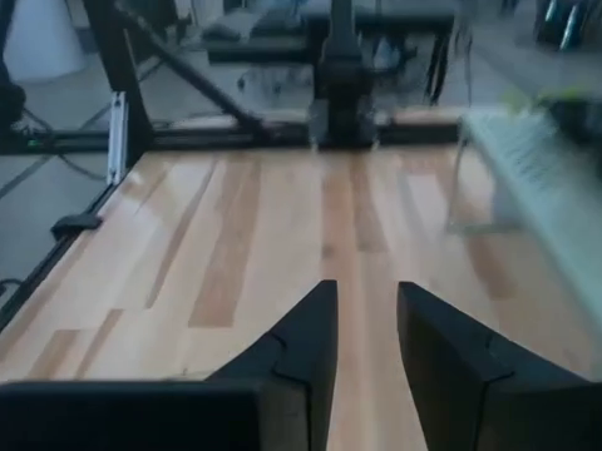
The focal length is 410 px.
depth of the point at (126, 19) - 0.64m
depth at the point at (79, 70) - 3.63m
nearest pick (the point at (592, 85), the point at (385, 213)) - the point at (385, 213)
